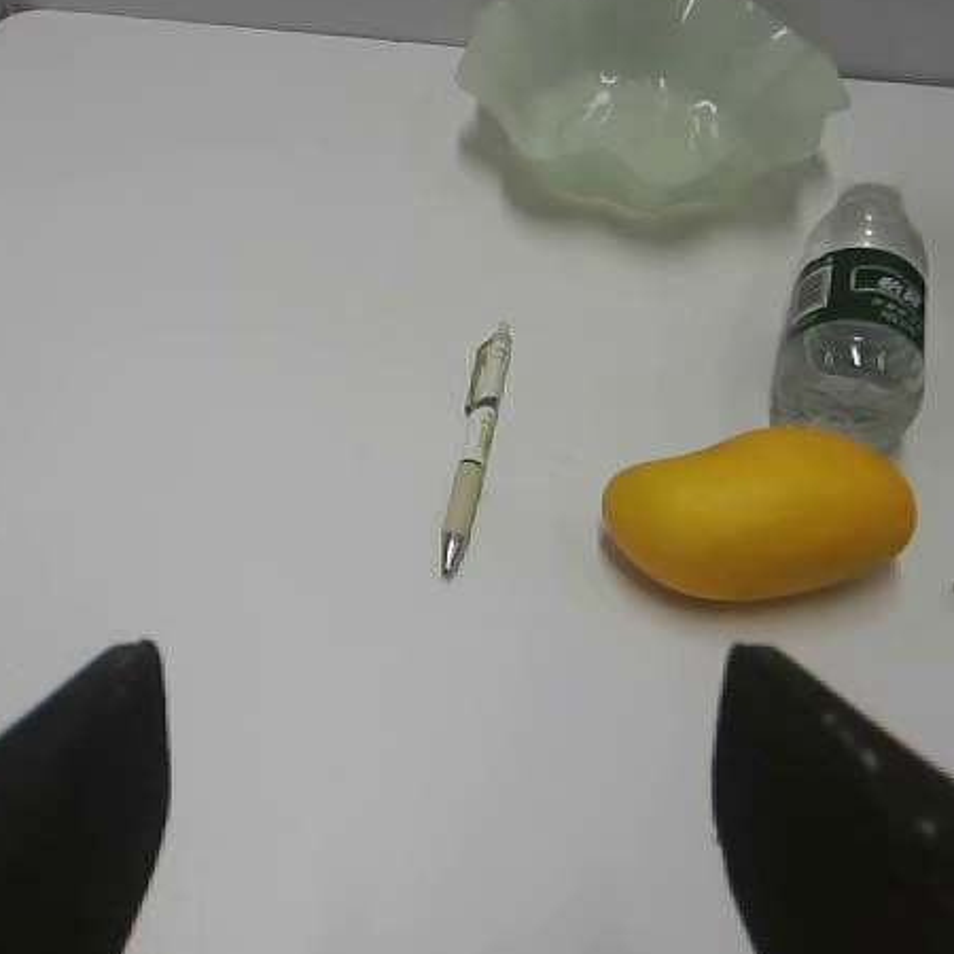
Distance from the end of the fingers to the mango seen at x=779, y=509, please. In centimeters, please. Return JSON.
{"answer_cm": 29}
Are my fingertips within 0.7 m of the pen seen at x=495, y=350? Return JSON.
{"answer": true}
